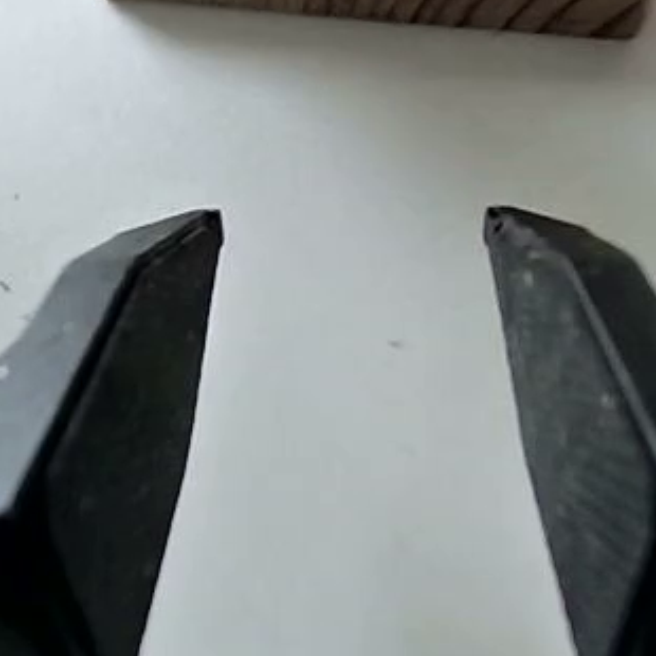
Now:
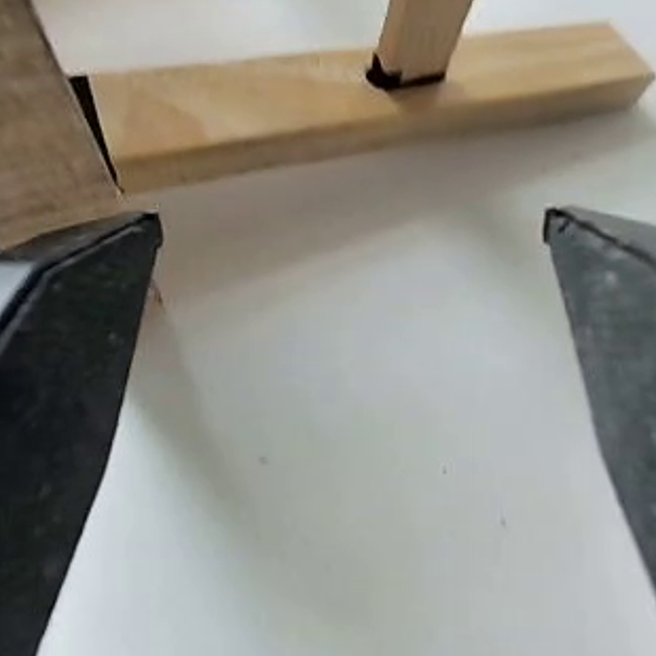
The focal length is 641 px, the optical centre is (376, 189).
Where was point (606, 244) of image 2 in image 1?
on the gripper
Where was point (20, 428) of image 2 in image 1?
on the gripper
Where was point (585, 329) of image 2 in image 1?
on the gripper
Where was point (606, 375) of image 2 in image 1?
on the gripper
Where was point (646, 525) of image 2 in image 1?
on the gripper
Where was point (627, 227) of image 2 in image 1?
on the gripper
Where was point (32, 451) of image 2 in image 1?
on the gripper
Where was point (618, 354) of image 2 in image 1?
on the gripper
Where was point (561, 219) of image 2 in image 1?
on the gripper
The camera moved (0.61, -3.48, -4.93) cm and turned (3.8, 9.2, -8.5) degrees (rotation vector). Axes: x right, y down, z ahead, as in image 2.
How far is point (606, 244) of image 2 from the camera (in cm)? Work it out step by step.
In image 1: it moves with the camera, so can't triangulate
Estimated depth ≈ 8.3 cm
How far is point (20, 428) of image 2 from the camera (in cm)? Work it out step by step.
In image 1: it moves with the camera, so can't triangulate
Estimated depth ≈ 6.4 cm
